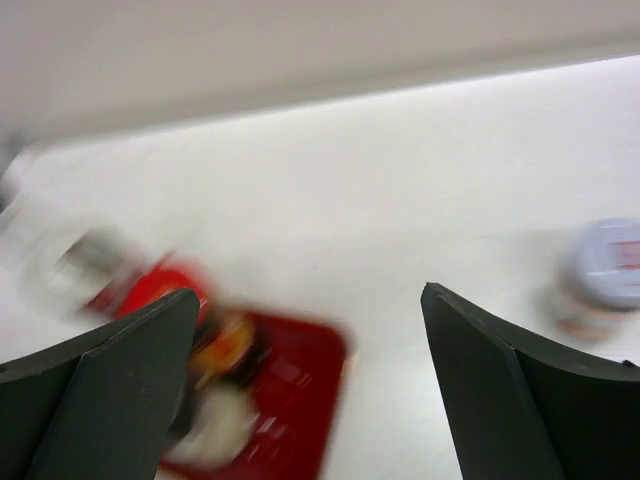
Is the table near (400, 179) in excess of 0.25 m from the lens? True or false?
true
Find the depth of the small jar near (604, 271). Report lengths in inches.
10.3
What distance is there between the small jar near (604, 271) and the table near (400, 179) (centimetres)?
23.7
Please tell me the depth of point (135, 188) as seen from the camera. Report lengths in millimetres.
564
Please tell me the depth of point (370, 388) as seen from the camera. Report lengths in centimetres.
34.6
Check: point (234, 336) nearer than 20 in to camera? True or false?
true
